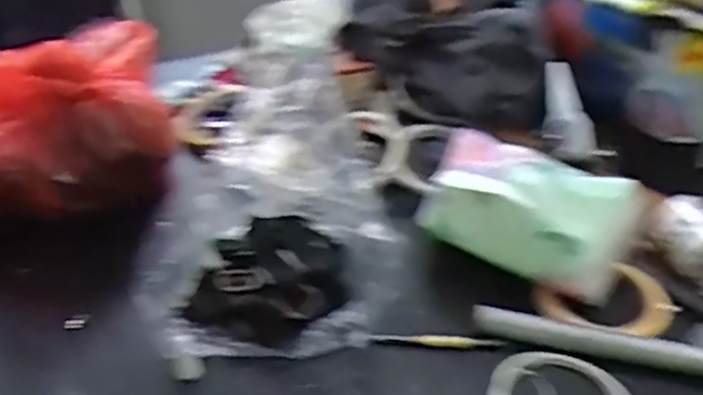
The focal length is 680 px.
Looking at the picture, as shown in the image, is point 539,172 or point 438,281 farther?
point 438,281

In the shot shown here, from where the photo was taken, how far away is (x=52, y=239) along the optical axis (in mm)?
633

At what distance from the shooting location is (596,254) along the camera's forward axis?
1.661 feet

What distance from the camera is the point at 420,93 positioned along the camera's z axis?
0.746 meters

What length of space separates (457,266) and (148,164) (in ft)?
0.972

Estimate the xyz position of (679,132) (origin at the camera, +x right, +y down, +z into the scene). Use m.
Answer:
(0.279, -0.055, 0.573)

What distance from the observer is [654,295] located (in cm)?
53.5

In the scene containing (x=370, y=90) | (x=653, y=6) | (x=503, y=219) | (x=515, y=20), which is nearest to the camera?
(x=503, y=219)

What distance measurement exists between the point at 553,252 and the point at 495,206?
0.177 feet

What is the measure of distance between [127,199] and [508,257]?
1.104 feet

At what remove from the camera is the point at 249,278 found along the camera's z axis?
0.512 metres

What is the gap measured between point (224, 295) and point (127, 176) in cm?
17.8

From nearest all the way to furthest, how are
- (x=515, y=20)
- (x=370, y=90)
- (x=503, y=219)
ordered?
(x=503, y=219), (x=515, y=20), (x=370, y=90)

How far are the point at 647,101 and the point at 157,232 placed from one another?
0.422 meters

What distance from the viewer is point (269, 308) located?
49.2 cm

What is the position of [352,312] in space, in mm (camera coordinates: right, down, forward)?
(0, 80, 467)

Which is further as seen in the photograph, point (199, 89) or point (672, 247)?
point (199, 89)

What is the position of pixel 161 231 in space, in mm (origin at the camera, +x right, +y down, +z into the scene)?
(-125, 22, 442)

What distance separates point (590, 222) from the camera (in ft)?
1.592

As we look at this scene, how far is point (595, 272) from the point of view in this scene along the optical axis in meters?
0.520

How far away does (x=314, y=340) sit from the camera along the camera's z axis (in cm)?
45.9

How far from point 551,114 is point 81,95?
1.302ft

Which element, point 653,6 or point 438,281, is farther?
point 438,281
